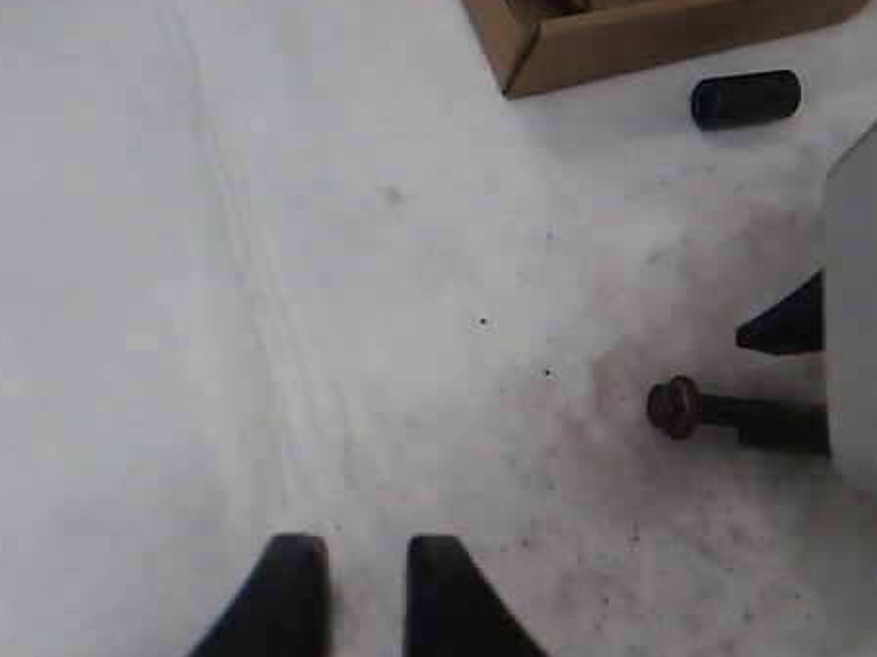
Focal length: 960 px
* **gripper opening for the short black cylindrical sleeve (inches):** 0.8
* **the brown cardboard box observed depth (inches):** 13.6
